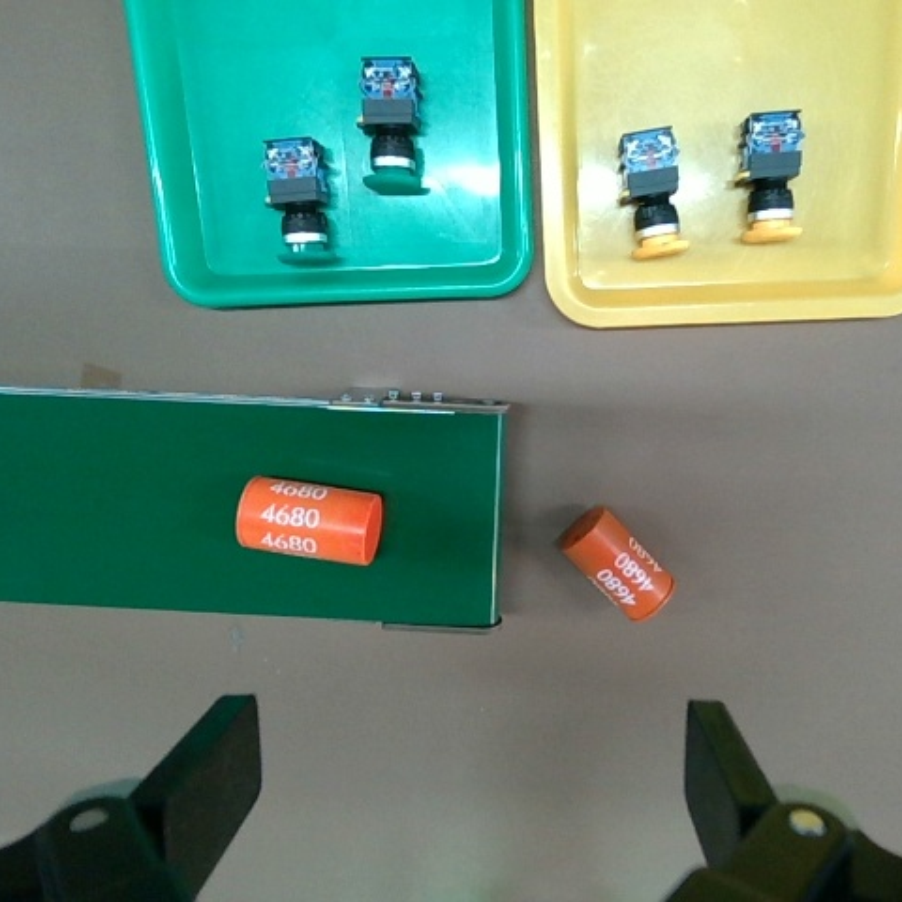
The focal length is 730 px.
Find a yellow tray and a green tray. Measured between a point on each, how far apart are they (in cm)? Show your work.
Yellow tray: at (870, 66), depth ≈ 47.1 cm
Green tray: at (235, 74), depth ≈ 48.4 cm
Offset across the image ≈ 42.1 cm
Depth offset = 48.4 - 47.1 = 1.3 cm
Distance = √(offset across the image² + depth offset²) = √(42.1² + 1.3²) = 42.1 cm
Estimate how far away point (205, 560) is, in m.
0.491
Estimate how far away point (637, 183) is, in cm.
46.6
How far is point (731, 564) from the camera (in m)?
0.559
